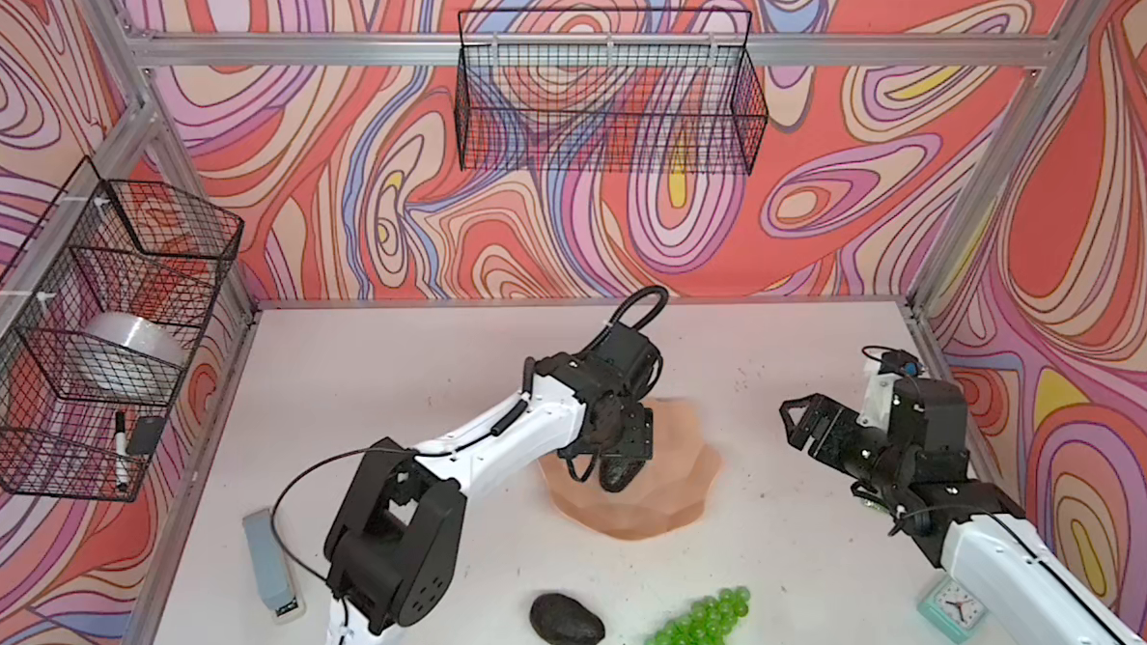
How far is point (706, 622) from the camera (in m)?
0.840
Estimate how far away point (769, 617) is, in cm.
88.6
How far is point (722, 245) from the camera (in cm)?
120.9
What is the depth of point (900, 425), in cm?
67.3
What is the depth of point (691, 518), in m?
0.918
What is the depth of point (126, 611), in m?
0.935
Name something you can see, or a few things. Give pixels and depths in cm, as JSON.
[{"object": "dark avocado", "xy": [563, 621], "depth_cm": 83.2}, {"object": "silver tape roll", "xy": [128, 329], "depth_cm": 75.6}]
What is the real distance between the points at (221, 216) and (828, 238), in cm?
92.5
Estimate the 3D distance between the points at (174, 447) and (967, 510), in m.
1.023
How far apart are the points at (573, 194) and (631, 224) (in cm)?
11.4
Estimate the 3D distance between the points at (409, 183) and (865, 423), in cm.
74.1
